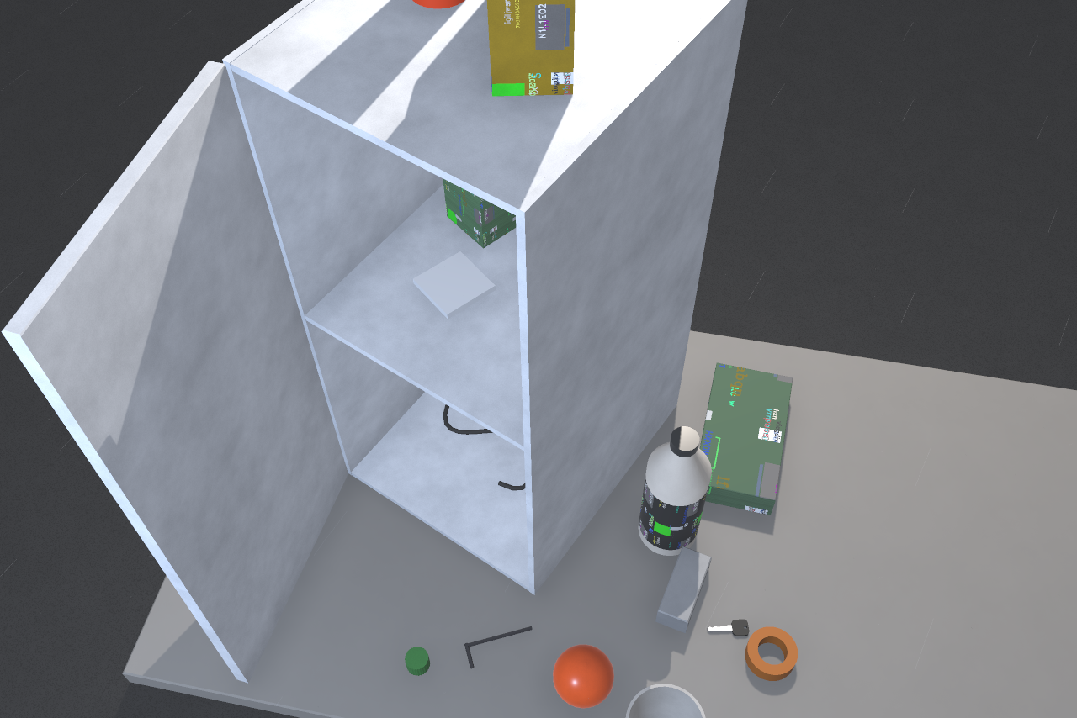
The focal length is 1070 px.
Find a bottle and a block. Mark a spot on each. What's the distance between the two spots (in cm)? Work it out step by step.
Bottle: at (674, 493), depth ≈ 113.6 cm
Block: at (683, 589), depth ≈ 119.1 cm
Offset in the image plane ≈ 11.5 cm
Depth offset = 119.1 − 113.6 = 5.5 cm
Distance = √(offset in the image plane² + depth offset²) = √(11.5² + 5.5²) = 12.7 cm
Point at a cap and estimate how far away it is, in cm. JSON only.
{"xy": [417, 661], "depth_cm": 115.8}
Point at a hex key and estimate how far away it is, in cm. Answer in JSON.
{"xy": [490, 639], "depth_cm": 118.8}
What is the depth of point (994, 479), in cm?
130.7
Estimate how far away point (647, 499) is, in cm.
118.5
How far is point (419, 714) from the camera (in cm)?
114.3
